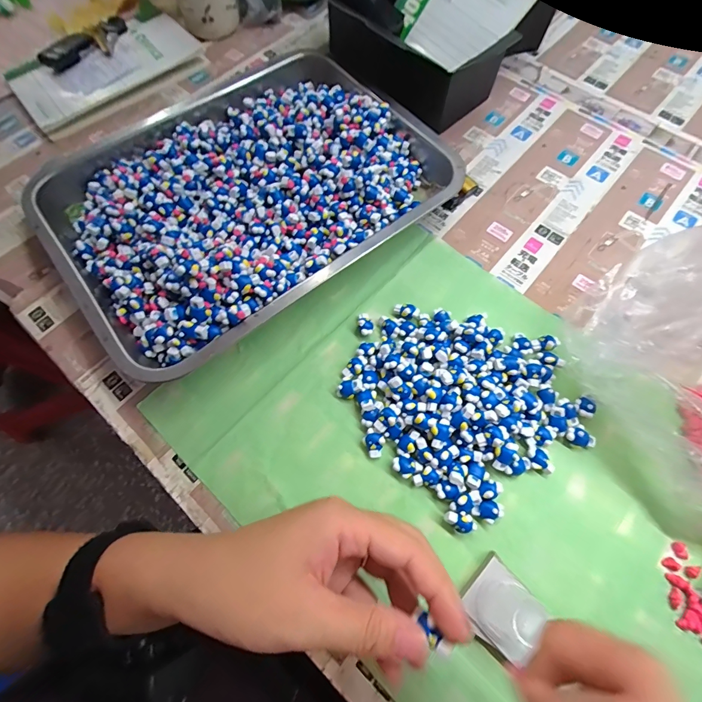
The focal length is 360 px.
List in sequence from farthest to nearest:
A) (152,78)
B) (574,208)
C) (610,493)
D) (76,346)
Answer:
(152,78)
(574,208)
(76,346)
(610,493)

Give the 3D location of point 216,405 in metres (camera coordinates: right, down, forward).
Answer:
(-0.110, 0.045, 0.296)

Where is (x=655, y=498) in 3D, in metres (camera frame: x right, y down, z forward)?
(0.221, 0.108, 0.263)

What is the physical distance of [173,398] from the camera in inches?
11.83

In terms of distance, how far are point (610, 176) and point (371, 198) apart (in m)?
0.27

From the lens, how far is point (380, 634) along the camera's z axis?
161mm

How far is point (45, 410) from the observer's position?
1032 mm

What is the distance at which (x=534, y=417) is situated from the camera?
0.913ft

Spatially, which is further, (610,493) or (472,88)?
(472,88)

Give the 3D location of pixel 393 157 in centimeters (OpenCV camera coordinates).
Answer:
(4.2, -19.5, 36.4)

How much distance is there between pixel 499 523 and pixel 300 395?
177 mm

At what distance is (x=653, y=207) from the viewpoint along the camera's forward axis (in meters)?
0.37

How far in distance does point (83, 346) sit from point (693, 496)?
0.49 meters

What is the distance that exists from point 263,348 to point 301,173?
17.0cm

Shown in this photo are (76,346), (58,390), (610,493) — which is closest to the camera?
(610,493)

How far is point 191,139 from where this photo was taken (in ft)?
1.11

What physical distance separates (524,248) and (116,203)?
14.87 inches

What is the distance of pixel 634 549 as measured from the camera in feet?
0.83

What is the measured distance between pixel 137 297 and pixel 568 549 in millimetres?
372

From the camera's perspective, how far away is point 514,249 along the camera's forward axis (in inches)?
13.92

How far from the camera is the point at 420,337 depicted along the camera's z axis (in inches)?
11.98

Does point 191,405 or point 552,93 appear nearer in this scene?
point 191,405

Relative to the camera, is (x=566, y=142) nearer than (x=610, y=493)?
No
